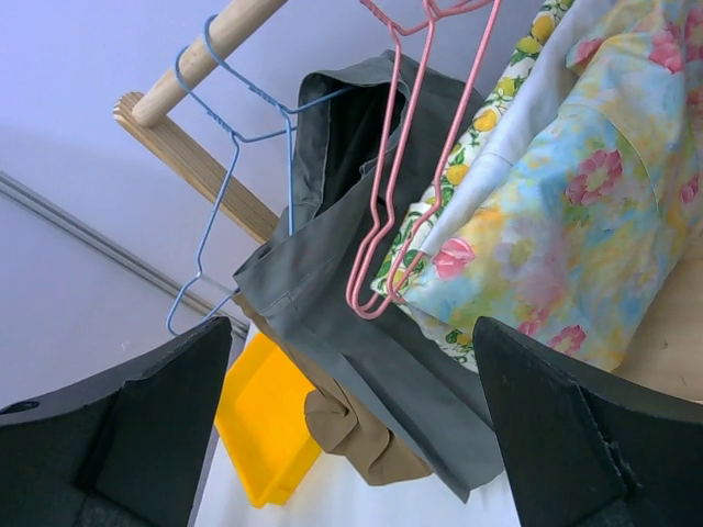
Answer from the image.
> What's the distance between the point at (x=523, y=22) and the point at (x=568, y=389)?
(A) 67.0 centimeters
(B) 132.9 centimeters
A
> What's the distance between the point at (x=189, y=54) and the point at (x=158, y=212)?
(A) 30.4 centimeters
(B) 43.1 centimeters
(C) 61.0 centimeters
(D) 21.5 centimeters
C
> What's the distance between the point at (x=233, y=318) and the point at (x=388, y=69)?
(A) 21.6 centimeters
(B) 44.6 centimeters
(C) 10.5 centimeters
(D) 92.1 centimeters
D
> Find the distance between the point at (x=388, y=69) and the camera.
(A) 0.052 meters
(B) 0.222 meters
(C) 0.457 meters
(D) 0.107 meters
C
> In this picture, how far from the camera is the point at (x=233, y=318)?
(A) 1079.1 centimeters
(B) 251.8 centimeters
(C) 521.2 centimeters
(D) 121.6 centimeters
D
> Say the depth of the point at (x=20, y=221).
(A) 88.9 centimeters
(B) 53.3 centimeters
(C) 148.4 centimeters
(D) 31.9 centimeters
A
